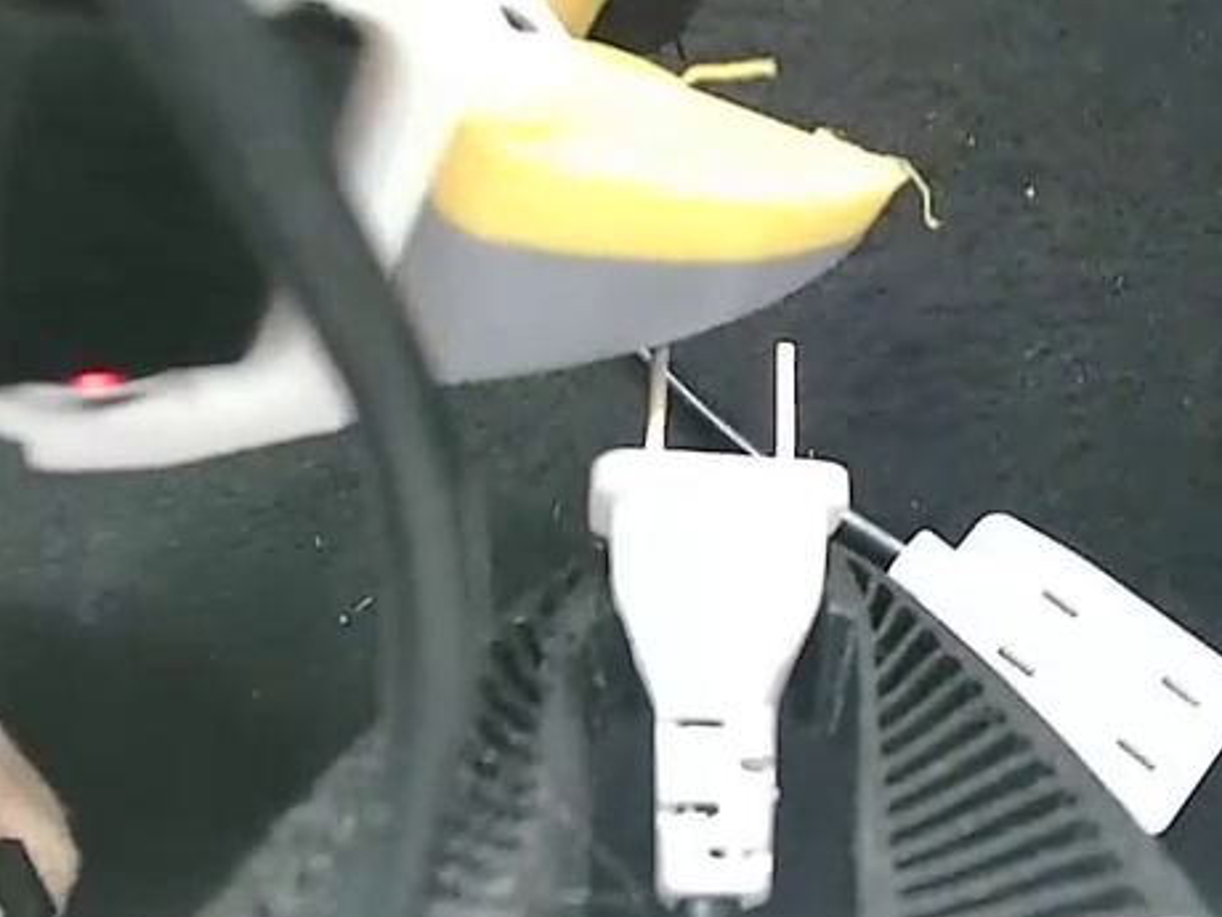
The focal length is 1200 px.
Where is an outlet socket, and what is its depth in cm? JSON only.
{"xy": [1082, 665], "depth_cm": 18.6}
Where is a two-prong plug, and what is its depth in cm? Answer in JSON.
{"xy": [713, 676], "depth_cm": 11.5}
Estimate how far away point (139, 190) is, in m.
0.069
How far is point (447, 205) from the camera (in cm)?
8.1
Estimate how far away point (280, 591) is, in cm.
20.3
